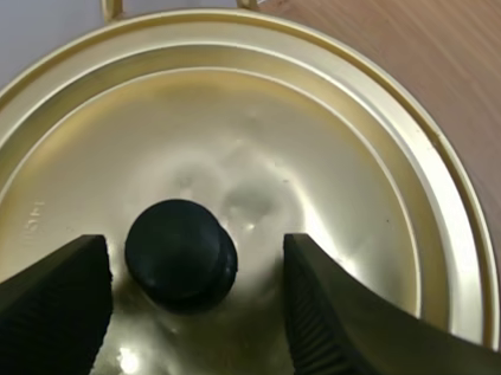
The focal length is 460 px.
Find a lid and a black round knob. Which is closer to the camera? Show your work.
Lid: pixel (238, 112), depth ~ 15.1 cm
Black round knob: pixel (180, 254), depth ~ 11.5 cm
Comparison: 11.5 < 15.1
Answer: black round knob
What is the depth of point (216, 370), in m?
0.125
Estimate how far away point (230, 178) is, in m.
0.144
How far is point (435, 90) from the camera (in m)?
0.230
